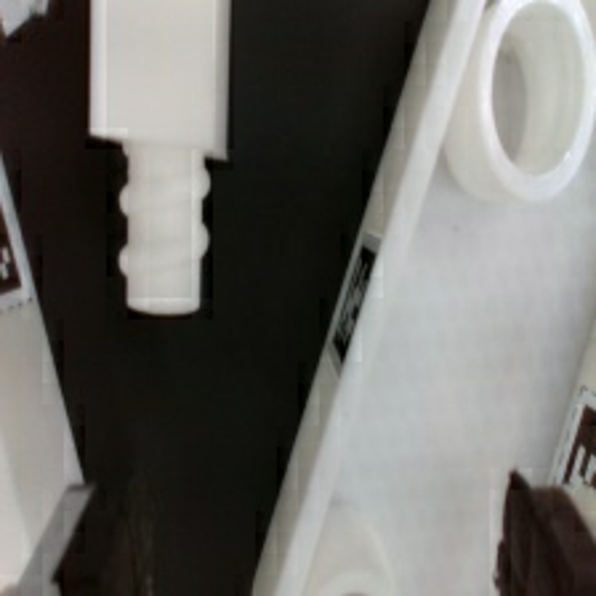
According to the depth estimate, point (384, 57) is 13.8 centimeters from the camera.
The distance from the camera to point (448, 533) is 14.8 centimeters.
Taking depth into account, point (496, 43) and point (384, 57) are 3.7 centimeters apart.
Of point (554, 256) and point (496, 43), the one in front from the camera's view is point (496, 43).
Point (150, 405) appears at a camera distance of 14.1 centimeters.
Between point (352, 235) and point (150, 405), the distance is 7.5 centimeters.
